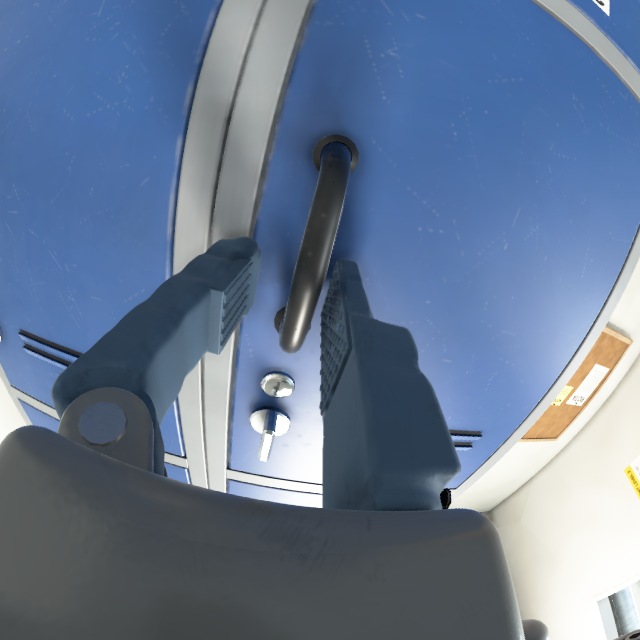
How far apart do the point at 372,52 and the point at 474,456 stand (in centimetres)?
32.4

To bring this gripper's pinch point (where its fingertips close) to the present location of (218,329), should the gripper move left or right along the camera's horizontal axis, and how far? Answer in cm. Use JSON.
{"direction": "left", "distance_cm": 3.8}

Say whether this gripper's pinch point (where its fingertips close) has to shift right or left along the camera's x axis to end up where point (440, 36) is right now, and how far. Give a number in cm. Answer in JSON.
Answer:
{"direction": "right", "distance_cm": 5.2}

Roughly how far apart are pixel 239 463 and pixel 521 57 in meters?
0.36

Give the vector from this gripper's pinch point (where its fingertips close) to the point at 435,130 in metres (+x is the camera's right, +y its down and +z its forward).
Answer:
(0.050, -0.071, -0.033)

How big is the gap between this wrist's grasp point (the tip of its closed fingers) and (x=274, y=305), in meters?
0.03

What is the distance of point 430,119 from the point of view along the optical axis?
108mm

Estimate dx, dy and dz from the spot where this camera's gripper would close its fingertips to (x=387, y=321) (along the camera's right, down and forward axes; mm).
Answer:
(34, 17, 21)

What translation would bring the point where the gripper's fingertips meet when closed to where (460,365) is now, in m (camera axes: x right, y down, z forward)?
(0.090, 0.047, 0.039)

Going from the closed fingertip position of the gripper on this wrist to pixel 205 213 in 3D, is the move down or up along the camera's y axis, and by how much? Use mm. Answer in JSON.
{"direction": "up", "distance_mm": 36}

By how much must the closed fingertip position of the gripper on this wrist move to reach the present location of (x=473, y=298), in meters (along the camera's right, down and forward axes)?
(0.085, 0.004, 0.012)

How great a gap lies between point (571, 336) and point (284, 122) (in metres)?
0.24

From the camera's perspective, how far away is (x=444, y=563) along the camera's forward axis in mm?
27

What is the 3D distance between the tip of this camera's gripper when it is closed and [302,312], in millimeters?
38

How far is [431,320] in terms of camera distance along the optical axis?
0.538 feet

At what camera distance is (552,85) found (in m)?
0.09

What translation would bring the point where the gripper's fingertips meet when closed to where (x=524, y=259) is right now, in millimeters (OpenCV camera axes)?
(115, -19, -2)

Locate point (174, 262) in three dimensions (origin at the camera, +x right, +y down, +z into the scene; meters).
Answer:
(-0.079, -0.031, 0.146)

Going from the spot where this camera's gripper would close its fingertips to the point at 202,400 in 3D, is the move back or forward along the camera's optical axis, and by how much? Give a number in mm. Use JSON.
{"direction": "forward", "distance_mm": 60}

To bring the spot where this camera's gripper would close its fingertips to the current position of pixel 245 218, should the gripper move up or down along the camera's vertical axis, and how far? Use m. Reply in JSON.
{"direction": "up", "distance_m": 0.033}
